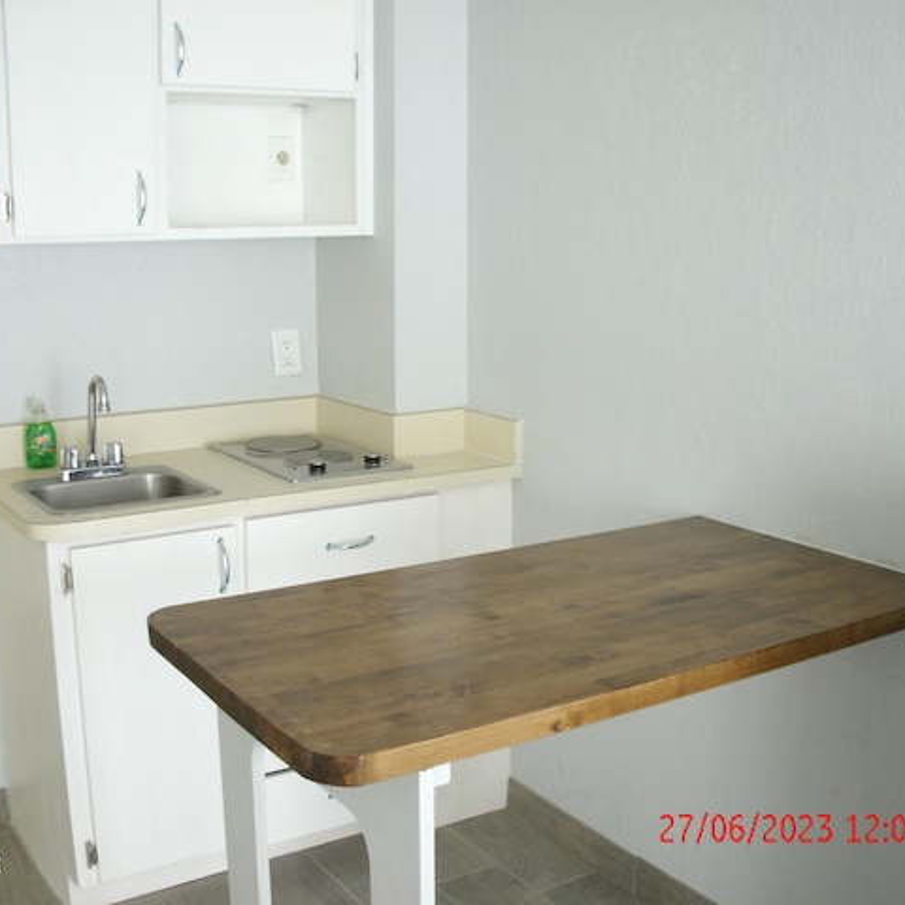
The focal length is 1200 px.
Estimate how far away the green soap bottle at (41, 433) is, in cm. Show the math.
Opposite edges: (38, 398), (42, 469)
Physical size ≈ 17.6 cm
Apparent size = √((42 - 38)² + (469 - 398)²) = 71 px
Depth = focal length × physical size / apparent size = 1200 × 17.6 / 71 = 297.5 cm
